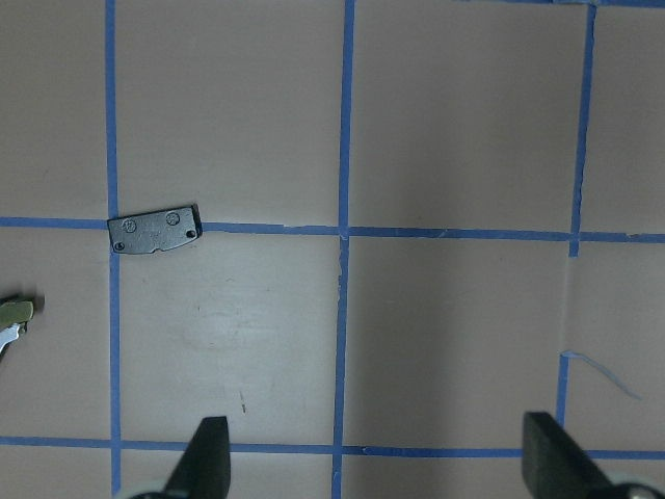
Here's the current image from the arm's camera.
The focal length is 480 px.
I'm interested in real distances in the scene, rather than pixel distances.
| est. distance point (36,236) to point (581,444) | 63 centimetres |
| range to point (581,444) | 53 centimetres |
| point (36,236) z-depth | 50 centimetres |
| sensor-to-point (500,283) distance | 51 centimetres |
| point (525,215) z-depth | 50 centimetres |
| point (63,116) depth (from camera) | 49 centimetres |
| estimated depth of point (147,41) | 48 centimetres |
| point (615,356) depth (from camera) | 52 centimetres |
